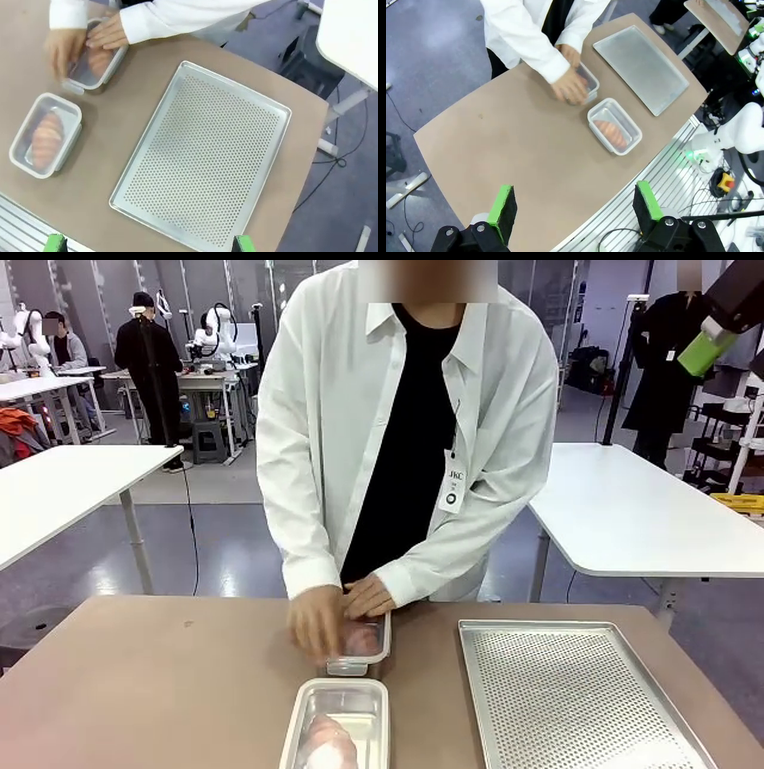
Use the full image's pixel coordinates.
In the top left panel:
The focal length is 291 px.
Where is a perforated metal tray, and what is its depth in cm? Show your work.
Pixel: (202, 155)
Edges: (144, 130), (261, 189)
Apparent size = √((261 - 144)² + (189 - 130)²) = 131 px
Physical size ≈ 31.0 cm
Depth = focal length · physical size / apparent size = 291 · 31.0 / 131 = 68.9 cm
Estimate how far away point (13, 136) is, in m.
0.721
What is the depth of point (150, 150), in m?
0.685
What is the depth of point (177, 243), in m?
0.644
